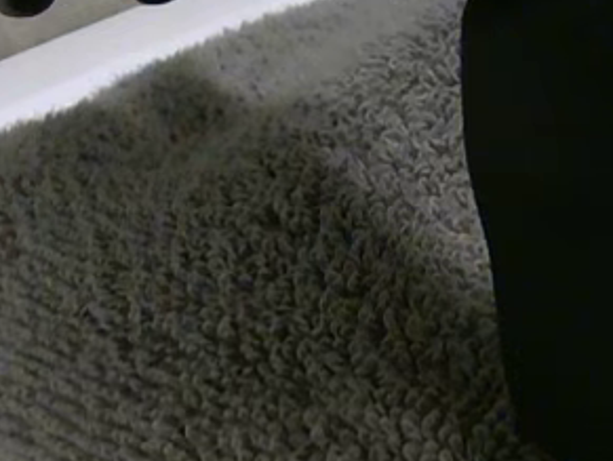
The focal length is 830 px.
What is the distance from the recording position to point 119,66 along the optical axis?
58.8 cm

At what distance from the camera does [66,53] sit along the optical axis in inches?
24.57

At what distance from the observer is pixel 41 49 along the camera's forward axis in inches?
25.31

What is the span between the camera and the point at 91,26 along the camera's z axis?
66.7 centimetres
